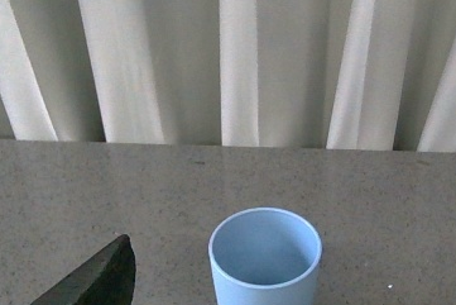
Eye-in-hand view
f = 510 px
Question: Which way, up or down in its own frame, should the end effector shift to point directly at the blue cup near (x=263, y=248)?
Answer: down

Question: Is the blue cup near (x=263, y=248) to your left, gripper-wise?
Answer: Yes.

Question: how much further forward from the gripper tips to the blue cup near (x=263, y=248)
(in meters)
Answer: 0.227

